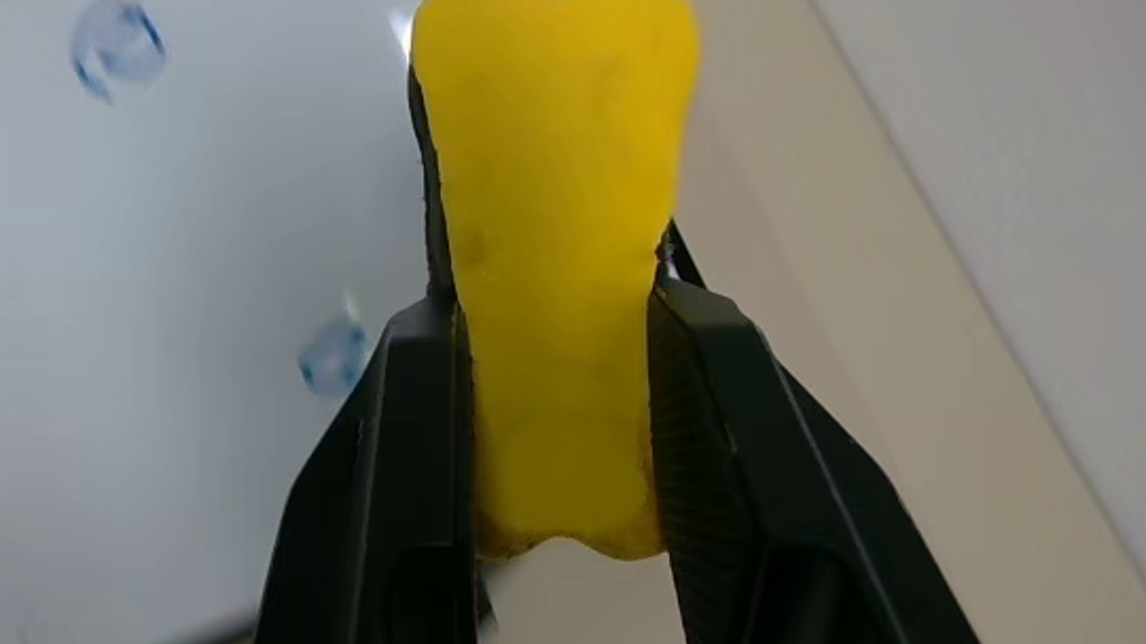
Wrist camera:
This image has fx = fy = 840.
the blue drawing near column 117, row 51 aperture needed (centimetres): 2
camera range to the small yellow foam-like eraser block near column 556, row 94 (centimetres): 9
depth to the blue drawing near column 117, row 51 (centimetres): 21
